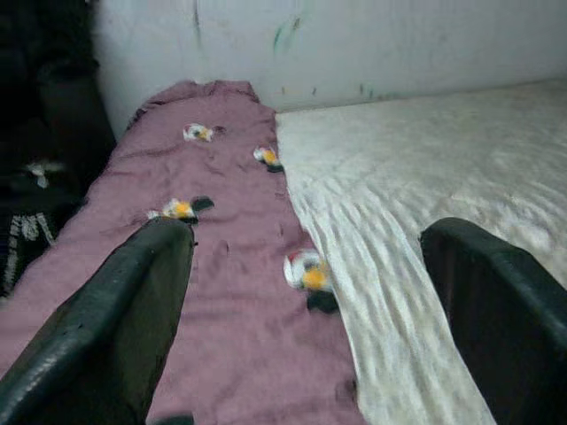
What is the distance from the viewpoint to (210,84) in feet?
4.33

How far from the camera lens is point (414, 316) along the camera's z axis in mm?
481

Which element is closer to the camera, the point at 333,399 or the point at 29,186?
the point at 333,399

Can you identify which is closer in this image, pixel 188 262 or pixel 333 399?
pixel 188 262

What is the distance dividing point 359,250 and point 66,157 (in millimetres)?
937

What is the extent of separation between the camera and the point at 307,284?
52.4cm

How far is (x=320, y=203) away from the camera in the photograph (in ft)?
2.51

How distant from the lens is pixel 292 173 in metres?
0.91

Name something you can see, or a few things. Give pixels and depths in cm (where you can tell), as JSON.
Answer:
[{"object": "blanket", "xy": [222, 266], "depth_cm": 57.9}, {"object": "wall", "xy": [355, 44]}]

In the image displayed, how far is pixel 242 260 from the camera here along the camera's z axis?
58.4 cm

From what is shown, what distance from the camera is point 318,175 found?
2.893 ft

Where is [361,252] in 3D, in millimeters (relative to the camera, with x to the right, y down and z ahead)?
(129, 75, 609)

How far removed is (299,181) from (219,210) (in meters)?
0.22

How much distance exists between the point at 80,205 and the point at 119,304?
905mm

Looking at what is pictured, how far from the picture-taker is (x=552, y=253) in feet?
1.84

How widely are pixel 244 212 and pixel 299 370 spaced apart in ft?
1.26

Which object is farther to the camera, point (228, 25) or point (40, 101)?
point (228, 25)

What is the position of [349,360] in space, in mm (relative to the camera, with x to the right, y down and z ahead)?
(76, 177, 420)
